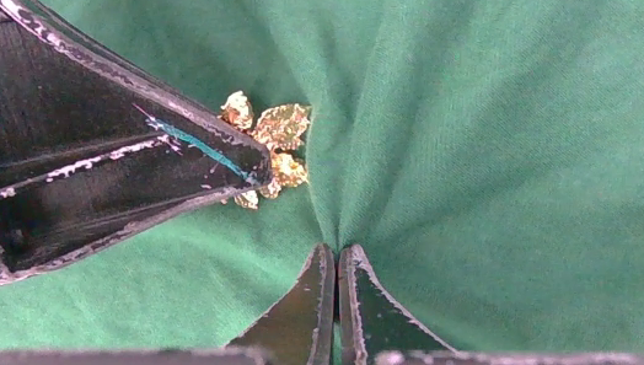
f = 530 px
How far into the scene is the spot at pixel (270, 282), counting from the camera? No need to be exact.
19 cm.

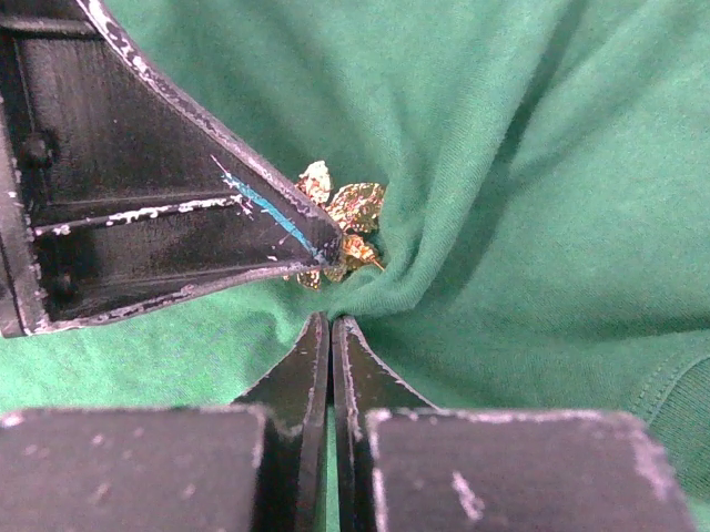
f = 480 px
How far into the scene is the spot at pixel (53, 224), counting from the camera? No need to be exact.
10 cm.

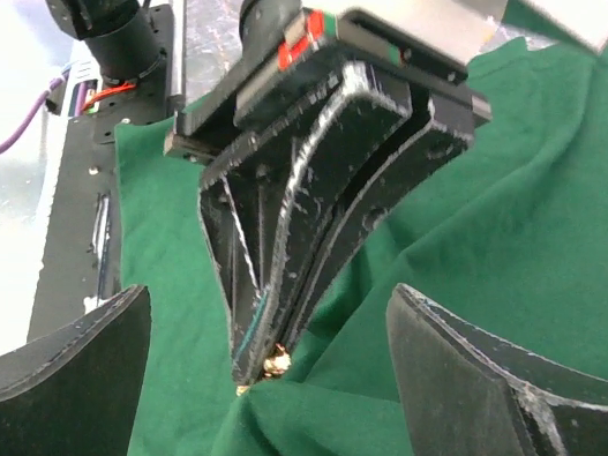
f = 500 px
How far into the scene is the spot at pixel (578, 323), counting from the camera? No need to be exact.
29 cm.

